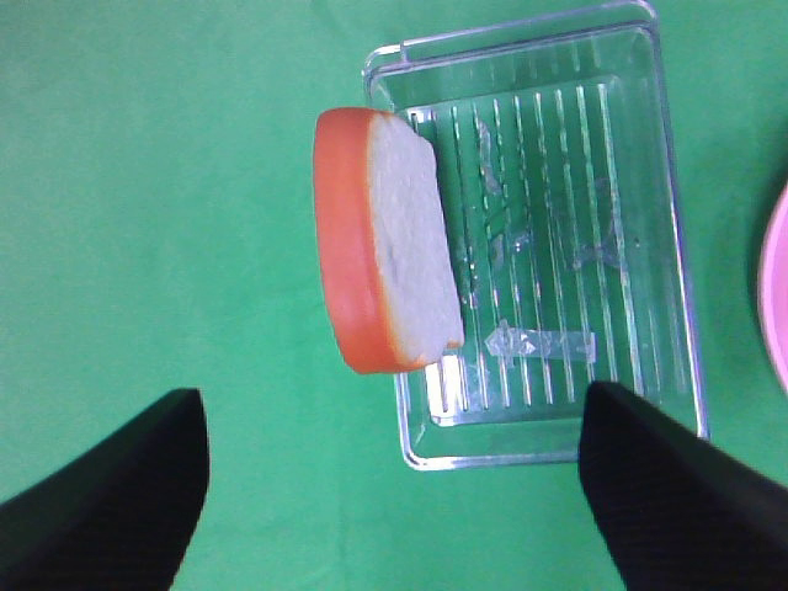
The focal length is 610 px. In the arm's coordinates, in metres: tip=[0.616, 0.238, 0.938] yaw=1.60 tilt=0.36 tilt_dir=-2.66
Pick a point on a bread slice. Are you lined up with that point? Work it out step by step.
Bread slice: at (389, 288)
Going straight down, the gripper lands at: (434, 339)
Error right in the picture ≈ -0.013 m
Error up in the picture ≈ 0.021 m
Picture right, in the arm's axes = (cos(yaw), sin(yaw)) = (cos(1.60), sin(1.60)) = (-0.029, 1.000)
Picture up, in the arm's axes = (-sin(yaw), cos(yaw)) = (-1.000, -0.029)
Move = error right × picture right + error up × picture up = -0.013 × (-0.029, 1.000) + 0.021 × (-1.000, -0.029) = (-0.021, -0.014) m
New position = tip + move = (0.616, 0.238) + (-0.021, -0.014) = (0.595, 0.224) m
Distance to move = √((-0.021)² + (-0.014)²) = 0.025 m
Lined up (within 0.02 m)? 0.025 ≥ 0.02, so no
